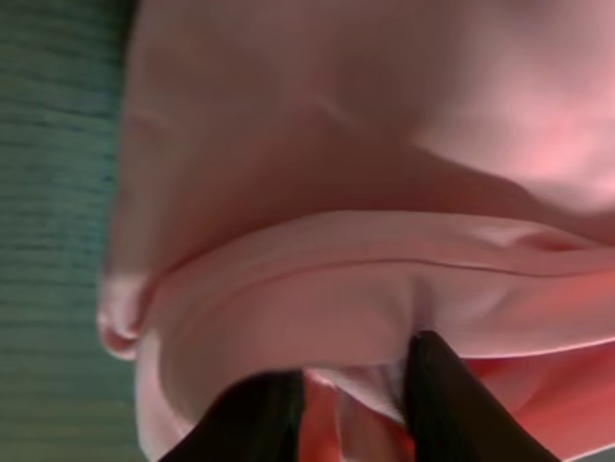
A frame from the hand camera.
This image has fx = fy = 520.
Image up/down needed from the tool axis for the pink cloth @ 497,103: up
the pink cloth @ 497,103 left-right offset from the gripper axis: right by 31 mm
